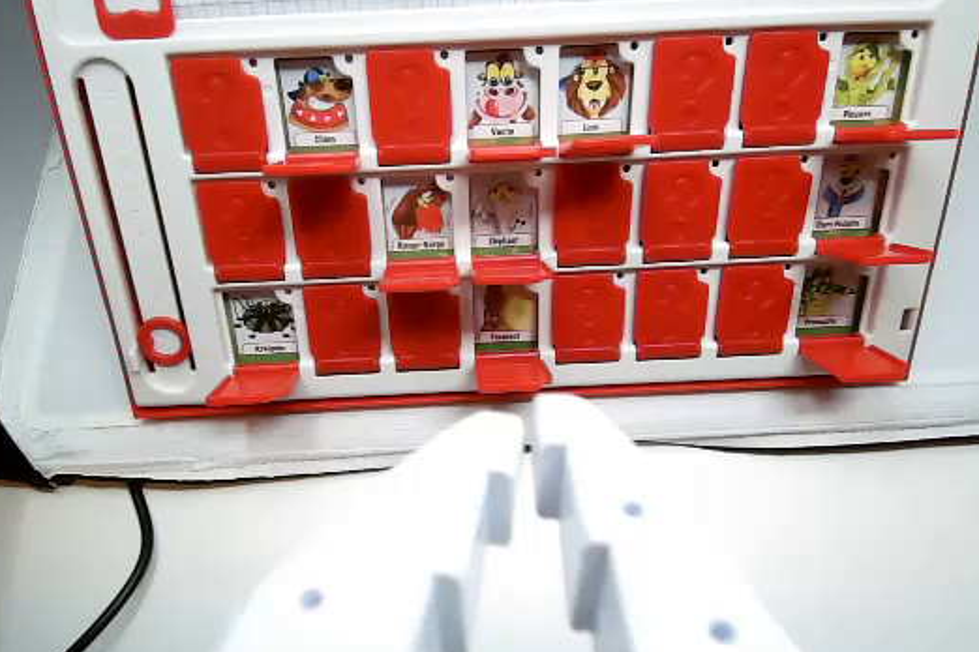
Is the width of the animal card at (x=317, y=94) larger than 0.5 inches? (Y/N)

Y

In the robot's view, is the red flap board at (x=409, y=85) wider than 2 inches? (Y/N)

N

